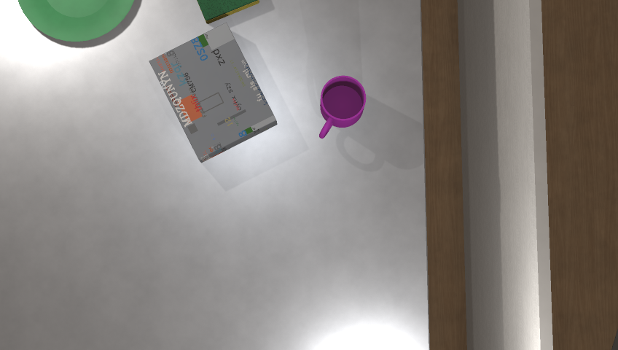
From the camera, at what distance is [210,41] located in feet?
7.653

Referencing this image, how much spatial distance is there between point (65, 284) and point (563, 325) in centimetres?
125.6

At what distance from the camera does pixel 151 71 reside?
94.05 inches

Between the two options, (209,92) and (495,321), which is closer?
(209,92)

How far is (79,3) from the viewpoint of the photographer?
2397 mm

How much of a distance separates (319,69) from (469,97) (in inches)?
24.71

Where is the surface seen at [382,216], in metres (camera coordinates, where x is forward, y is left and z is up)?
(2.364, -0.134, -0.075)

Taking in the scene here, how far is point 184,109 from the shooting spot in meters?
2.321

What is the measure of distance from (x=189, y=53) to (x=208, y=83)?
63 mm

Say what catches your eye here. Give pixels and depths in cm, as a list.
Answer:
- box (213, 92): 232.4 cm

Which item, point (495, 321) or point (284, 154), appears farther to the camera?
point (495, 321)

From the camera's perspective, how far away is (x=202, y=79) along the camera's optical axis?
7.631 feet

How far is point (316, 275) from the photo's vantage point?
7.723 ft

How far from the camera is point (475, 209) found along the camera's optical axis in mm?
2847

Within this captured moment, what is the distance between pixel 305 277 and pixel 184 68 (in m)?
0.433

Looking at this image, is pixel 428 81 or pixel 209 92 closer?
pixel 209 92

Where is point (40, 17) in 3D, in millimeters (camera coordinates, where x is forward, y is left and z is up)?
(2384, 491, 287)

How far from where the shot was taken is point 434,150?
3.085 m
